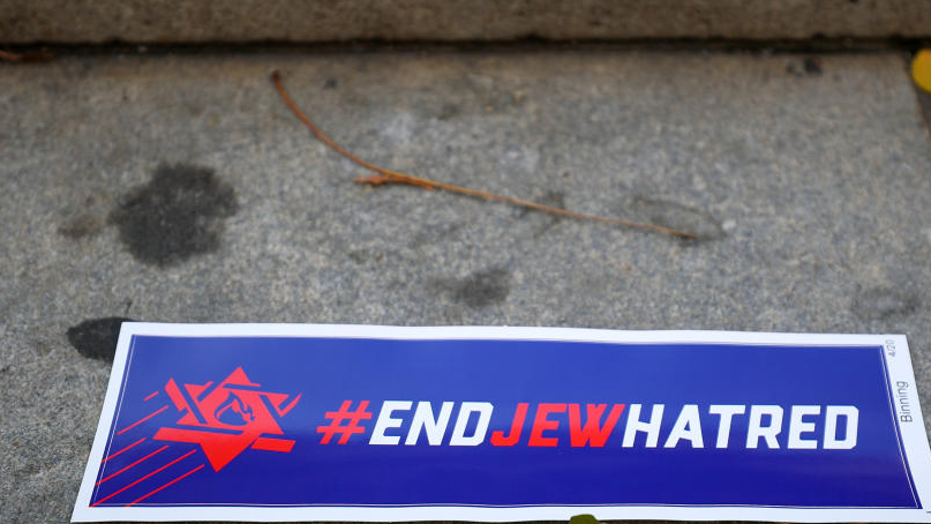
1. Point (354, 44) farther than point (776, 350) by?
Approximately 7.9 cm.
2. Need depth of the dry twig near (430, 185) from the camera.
Depth: 40.8 cm.
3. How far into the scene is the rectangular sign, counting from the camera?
The rectangular sign sits about 35.1 cm away.
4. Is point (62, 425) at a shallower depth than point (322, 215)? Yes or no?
Yes.
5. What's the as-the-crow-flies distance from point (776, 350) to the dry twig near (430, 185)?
Around 14.6 cm, point to point.
